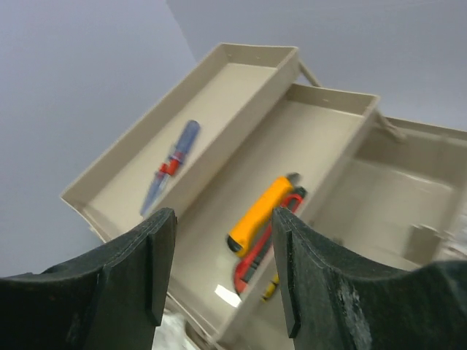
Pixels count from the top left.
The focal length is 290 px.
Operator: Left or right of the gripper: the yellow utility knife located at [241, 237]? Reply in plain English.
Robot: Horizontally, the yellow utility knife located at [241, 237] is offset from the gripper to the right.
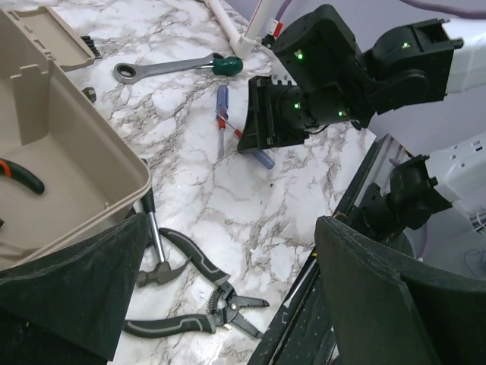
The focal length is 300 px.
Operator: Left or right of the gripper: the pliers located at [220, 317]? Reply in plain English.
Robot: Horizontally, the pliers located at [220, 317] is offset from the gripper to the left.
